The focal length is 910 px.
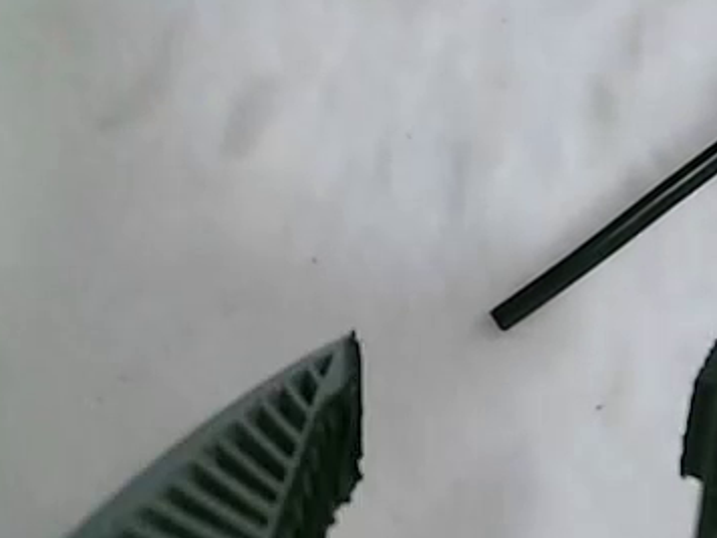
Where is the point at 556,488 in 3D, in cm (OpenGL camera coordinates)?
(3.0, -3.3, -14.1)

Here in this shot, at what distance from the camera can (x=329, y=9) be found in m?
0.151

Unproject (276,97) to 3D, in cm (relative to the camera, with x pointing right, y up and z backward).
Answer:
(-1.4, 2.9, -15.2)

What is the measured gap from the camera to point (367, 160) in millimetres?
149

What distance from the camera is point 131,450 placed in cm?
15.3

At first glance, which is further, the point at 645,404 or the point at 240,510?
the point at 645,404

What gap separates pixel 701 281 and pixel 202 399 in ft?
0.265

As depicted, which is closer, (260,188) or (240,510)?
(240,510)

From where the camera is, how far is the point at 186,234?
154 millimetres

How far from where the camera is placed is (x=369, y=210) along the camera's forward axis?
149 mm

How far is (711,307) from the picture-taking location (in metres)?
0.139

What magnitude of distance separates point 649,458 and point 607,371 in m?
0.014

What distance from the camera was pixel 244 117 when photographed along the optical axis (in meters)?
0.153

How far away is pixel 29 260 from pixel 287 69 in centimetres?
5.5

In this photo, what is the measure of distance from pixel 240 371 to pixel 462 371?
0.117 ft

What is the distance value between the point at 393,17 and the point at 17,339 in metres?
0.083

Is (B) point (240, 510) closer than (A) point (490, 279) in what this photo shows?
Yes

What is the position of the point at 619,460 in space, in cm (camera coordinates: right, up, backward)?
(3.9, -2.9, -14.0)

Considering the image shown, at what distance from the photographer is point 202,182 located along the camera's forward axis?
15.4 cm

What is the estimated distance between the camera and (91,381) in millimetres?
156

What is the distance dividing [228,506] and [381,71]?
0.263ft
